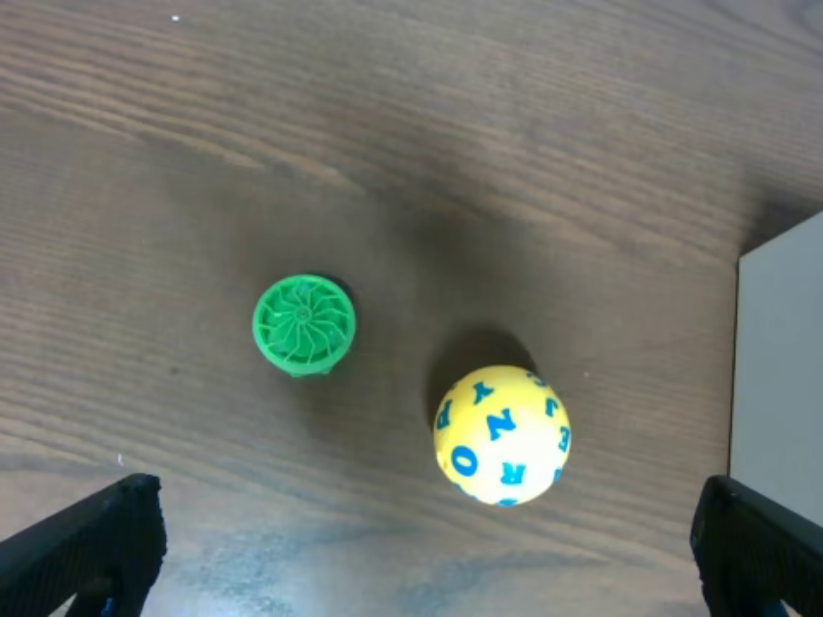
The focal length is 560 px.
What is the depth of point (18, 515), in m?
0.263
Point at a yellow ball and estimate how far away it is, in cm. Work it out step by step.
Position in the image: (503, 434)
Edges: (502, 367), (502, 504)
Span in pixels = 504 − 367 = 137 px
True span ≈ 6.2 cm
Depth = focal length × true span / span in pixels = 560 × 6.2 / 137 = 25.3 cm
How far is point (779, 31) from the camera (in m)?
0.431
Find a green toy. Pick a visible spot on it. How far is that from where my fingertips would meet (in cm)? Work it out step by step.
Where the fingertips would meet: at (416, 506), depth ≈ 9.5 cm
Green toy: at (304, 316), depth ≈ 28.4 cm
Forward = object depth − fingertip depth = 28.4 − 9.5 = 18.9 cm
Right of the fingertips ≈ -5.9 cm
Down from the fingertips ≈ -3.0 cm
Total distance = √(forward² + right² + down²) = √(18.9² + (-5.9)² + (-3.0)²) = 20.0 cm
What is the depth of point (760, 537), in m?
0.079
